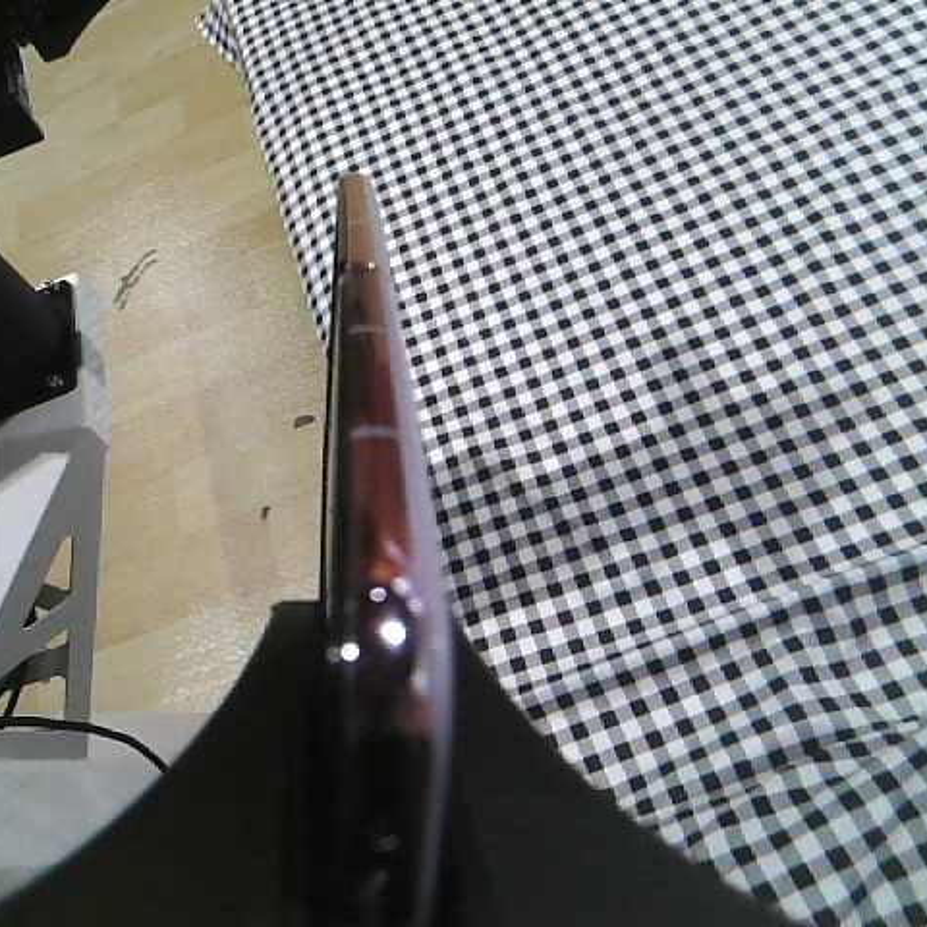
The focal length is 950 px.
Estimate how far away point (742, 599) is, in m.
0.619
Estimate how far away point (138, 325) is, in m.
1.619
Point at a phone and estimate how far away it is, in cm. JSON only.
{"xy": [364, 387], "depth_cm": 10.7}
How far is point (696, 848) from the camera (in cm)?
51.9
